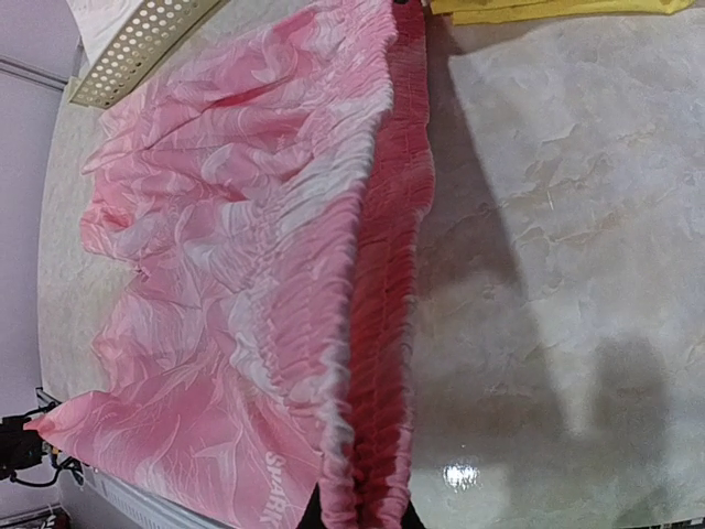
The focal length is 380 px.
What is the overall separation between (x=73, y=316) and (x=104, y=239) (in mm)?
188

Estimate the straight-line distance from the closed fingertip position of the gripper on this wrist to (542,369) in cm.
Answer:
15.1

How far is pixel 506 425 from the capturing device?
20.2cm

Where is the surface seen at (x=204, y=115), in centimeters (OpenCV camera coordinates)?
(-14.5, -14.3, 32.4)

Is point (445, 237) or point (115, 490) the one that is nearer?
point (445, 237)

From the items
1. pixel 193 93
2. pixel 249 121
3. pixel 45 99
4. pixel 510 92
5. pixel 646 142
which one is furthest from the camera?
pixel 45 99

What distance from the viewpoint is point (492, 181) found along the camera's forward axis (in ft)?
0.716

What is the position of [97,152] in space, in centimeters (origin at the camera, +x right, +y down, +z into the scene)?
(-37.3, -16.0, 44.2)

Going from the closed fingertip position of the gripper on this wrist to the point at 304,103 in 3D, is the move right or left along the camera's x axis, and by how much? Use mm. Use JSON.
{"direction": "left", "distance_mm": 40}

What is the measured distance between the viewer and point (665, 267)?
0.544 feet

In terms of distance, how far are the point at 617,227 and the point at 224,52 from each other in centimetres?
36.4

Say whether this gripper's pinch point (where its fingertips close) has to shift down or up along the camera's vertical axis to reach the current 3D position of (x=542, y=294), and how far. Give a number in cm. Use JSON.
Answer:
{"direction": "up", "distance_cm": 3.4}

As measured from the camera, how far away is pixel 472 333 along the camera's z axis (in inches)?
8.59

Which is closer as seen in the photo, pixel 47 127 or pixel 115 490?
pixel 115 490

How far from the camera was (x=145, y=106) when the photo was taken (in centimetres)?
38.6

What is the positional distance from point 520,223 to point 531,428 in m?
0.125

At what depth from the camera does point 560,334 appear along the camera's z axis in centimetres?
19.3

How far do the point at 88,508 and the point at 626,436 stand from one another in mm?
802

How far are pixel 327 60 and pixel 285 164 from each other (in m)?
0.091

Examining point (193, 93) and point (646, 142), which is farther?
point (193, 93)

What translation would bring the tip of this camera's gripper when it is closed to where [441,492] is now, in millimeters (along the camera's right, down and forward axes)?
(57, 100, 122)

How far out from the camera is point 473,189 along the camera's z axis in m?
0.224

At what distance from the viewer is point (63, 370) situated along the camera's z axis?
504 millimetres

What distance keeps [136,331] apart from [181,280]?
10.3 cm

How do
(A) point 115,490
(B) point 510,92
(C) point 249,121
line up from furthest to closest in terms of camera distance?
(A) point 115,490 > (C) point 249,121 > (B) point 510,92

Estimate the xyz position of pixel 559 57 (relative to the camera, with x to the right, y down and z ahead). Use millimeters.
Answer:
(136, -137, 199)

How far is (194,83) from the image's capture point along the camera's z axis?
0.331 metres
